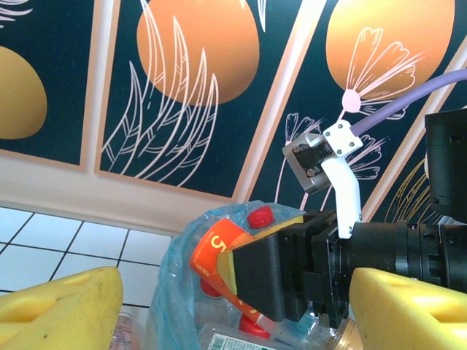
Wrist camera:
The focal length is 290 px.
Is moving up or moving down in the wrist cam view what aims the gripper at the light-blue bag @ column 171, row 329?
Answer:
down
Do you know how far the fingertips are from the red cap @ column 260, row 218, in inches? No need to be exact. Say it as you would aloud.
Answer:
nine inches
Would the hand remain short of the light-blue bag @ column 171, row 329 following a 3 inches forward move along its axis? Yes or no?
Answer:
no
